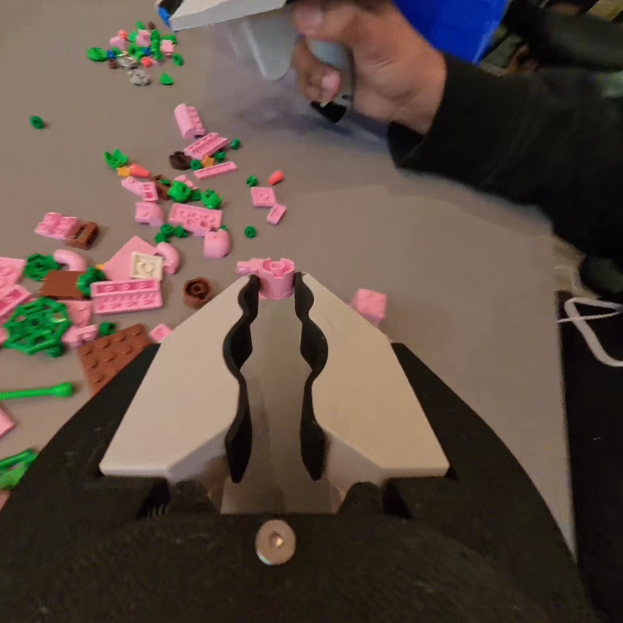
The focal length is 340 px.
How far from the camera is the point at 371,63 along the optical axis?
0.243 m

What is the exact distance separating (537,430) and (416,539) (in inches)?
7.69

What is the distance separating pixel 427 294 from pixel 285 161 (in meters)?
0.154

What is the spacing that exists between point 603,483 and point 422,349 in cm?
11.1

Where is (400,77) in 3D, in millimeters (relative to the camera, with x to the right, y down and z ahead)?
(62, -170, 253)

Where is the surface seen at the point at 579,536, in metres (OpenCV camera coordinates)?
(0.132, 0.112, 0.184)

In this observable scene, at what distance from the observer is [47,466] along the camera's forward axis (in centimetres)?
6.0

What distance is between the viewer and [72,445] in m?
0.064

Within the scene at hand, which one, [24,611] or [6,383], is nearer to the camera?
[24,611]

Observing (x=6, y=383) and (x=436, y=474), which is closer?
(x=436, y=474)

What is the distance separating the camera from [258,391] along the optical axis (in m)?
0.174

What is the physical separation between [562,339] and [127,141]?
35.2 centimetres

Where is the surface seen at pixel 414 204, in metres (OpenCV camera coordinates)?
(0.084, -0.090, 0.293)

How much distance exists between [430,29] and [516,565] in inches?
15.42

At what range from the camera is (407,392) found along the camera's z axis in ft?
0.270

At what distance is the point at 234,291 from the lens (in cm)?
11.6

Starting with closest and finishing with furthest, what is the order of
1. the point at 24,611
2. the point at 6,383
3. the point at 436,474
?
the point at 24,611, the point at 436,474, the point at 6,383

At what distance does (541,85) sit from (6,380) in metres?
0.401

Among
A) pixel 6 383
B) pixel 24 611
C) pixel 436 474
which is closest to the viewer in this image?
pixel 24 611

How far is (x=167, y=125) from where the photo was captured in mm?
262

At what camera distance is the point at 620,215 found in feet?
1.011

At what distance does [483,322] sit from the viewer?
0.796 feet
